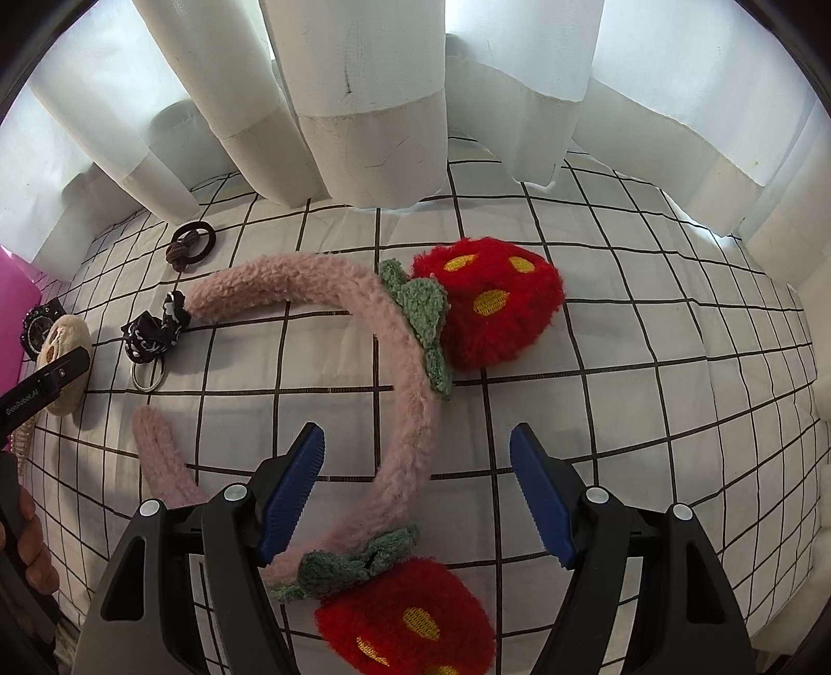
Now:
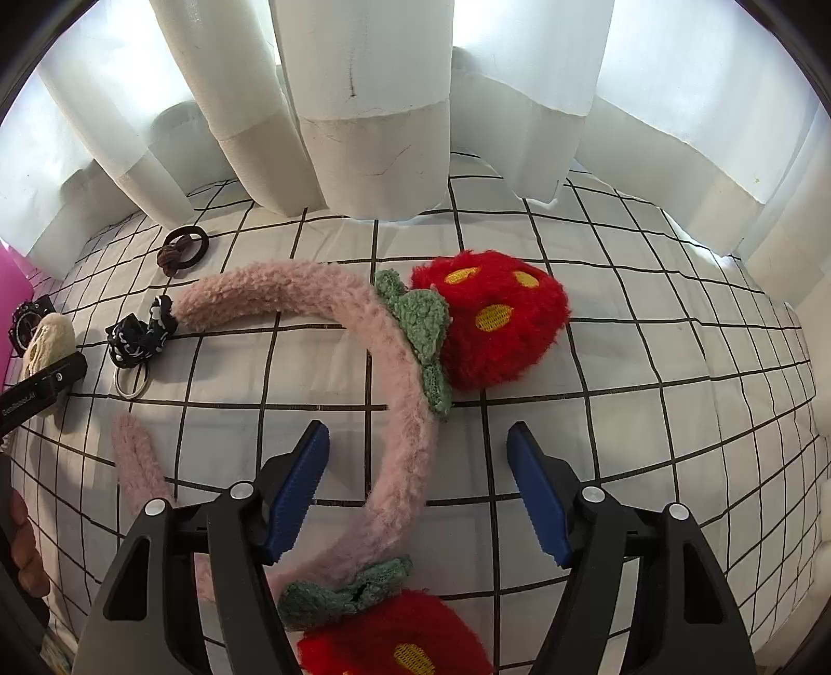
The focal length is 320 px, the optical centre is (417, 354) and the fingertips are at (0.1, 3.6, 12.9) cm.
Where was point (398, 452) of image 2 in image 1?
[404, 429]
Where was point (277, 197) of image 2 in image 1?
[280, 189]
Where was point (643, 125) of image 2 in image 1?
[640, 108]
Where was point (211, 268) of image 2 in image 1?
[220, 261]
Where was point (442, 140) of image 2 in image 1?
[439, 130]
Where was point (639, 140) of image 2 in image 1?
[637, 122]
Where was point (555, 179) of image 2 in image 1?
[552, 163]
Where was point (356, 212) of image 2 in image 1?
[358, 201]
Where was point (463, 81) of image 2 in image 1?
[458, 67]
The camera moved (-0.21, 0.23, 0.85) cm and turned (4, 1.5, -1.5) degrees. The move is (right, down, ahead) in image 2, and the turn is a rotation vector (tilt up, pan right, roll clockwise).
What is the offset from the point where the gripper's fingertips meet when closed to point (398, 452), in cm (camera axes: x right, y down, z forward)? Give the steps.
Match in image 1: (404, 429)
Lens distortion: small
Corrected for the turn = (404, 429) rotated by (-4, -1.5, 1.5) degrees = (393, 453)
Shift in x = 393 - 398 = -5 px, too small to triangulate
Depth by eye ≈ 9.1 cm
Right of the camera = (x - centre x) × depth / focal length = (398 - 417) × 9.1 / 320 = -0.5 cm
Down from the camera = (y - centre y) × depth / focal length = (452 - 354) × 9.1 / 320 = 2.8 cm
Offset = (right, down, depth) - fingertips = (-0.5, 2.8, 9.1) - (0.1, 3.6, 12.9) = (-0.6, -0.8, -3.8) cm
Between the fingers? maybe
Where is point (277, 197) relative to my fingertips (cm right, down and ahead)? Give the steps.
Match in image 1: (280, 189)
Lens distortion: too large to triangulate
Depth by eye ≈ 16.8 cm
Right of the camera ≈ -8.7 cm
Down from the camera ≈ -9.7 cm
Offset = (right, down, depth) - fingertips = (-8.7, -9.7, 16.8) - (0.1, 3.6, 12.9) = (-8.8, -13.3, 3.9) cm
Between the fingers? no
